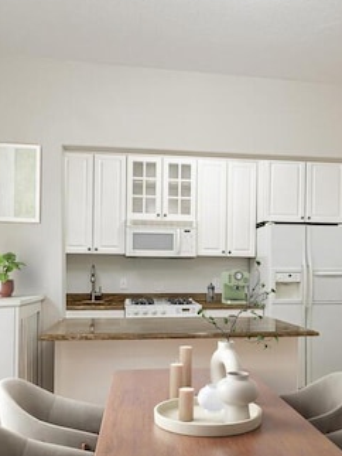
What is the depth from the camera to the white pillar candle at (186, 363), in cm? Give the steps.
Edges: (185, 345), (185, 386)
Actual span across the line of sight: about 17.3 cm
Span in pixels = 386 - 345 = 41 px
Focal length: about 500 px
Distance = focal length * actual span / span in pixels = 500 * 17.3 / 41 = 211.0 cm
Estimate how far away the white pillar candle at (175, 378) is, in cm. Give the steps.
Edges: (177, 362), (176, 398)
Actual span across the line of sight: about 14.9 cm
Span in pixels = sqrt((177 - 176)^2 + (398 - 362)^2) = 36 px
Distance = focal length * actual span / span in pixels = 500 * 14.9 / 36 = 206.9 cm
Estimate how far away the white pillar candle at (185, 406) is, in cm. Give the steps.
Edges: (186, 386), (185, 422)
Actual span across the line of sight: about 12.3 cm
Span in pixels = sqrt((186 - 185)^2 + (422 - 386)^2) = 36 px
Distance = focal length * actual span / span in pixels = 500 * 12.3 / 36 = 170.8 cm
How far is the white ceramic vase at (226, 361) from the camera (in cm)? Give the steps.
Edges: (219, 340), (219, 380)
Actual span across the line of sight: about 14.7 cm
Span in pixels = 380 - 340 = 40 px
Distance = focal length * actual span / span in pixels = 500 * 14.7 / 40 = 183.8 cm
